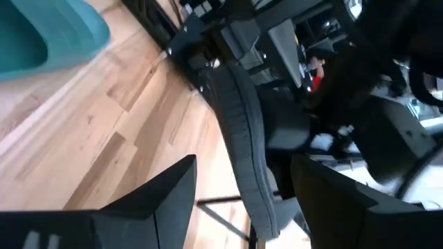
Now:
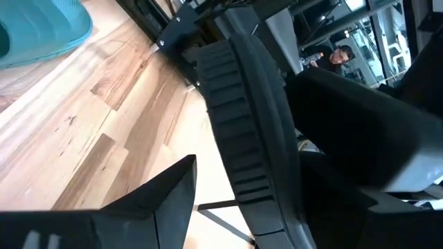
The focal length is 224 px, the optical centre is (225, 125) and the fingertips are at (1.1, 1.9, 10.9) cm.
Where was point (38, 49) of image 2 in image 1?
[67, 58]
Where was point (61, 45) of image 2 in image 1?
[84, 53]
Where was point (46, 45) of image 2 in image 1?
[73, 54]
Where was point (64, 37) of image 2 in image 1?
[88, 47]
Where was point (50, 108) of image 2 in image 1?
[72, 109]
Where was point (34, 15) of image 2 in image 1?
[66, 30]
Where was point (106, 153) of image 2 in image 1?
[118, 149]
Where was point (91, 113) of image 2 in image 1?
[106, 113]
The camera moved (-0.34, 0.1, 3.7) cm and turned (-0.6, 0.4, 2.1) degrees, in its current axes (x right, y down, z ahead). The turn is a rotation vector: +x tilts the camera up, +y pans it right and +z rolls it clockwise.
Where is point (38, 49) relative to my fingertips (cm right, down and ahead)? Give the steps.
Match in image 1: (67, 58)
Lens distortion: small
Without the rotation = (67, 58) rotated by (0.6, -0.4, -2.1) degrees = (62, 61)
Disparity in x = 62 - 38 = 24 px
Pixels from centre = 62 - 225 = -163 px
Depth = (focal length * move right - pixels from centre * move ahead) / disparity = (224 * (-0.34) - (-163) * 3.7) / 24 = (-76.16 - (-603.1)) / 24 = 526.94 / 24 = 22.0 cm
Right of the camera: about -18.6 cm
Down from the camera: about -7.6 cm
From the fingertips = (right, down, depth) - fingertips = (-18.6, -7.6, 22.0) - (1.1, 1.9, 10.9) = (-19.7, -9.5, 11.1) cm
Between the fingers? no
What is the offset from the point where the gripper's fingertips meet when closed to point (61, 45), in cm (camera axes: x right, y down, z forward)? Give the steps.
Match in image 1: (84, 53)
Lens distortion: small
Without the rotation = (84, 53) rotated by (0.6, -0.4, -2.1) degrees = (79, 55)
Disparity in x = 79 - 61 = 18 px
Pixels from centre = 79 - 225 = -146 px
Depth = (focal length * move right - pixels from centre * move ahead) / disparity = (224 * (-0.34) - (-146) * 3.7) / 18 = (-76.16 - (-540.2)) / 18 = 464.04 / 18 = 25.8 cm
Right of the camera: about -19.2 cm
Down from the camera: about -9.4 cm
From the fingertips = (right, down, depth) - fingertips = (-19.2, -9.4, 25.8) - (1.1, 1.9, 10.9) = (-20.3, -11.3, 14.9) cm
Between the fingers? no
